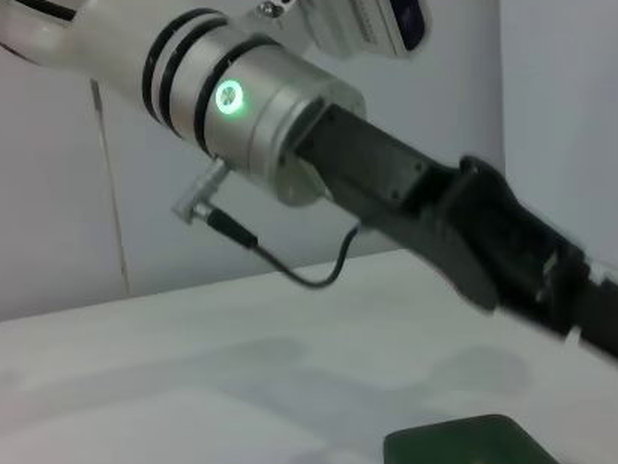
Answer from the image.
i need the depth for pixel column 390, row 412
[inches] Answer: ~20.8 inches
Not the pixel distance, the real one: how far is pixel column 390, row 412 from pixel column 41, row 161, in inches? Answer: ~14.4 inches
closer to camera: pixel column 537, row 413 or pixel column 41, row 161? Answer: pixel column 537, row 413
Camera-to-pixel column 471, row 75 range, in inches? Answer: ~32.9 inches
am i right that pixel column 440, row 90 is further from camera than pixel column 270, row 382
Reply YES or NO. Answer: YES
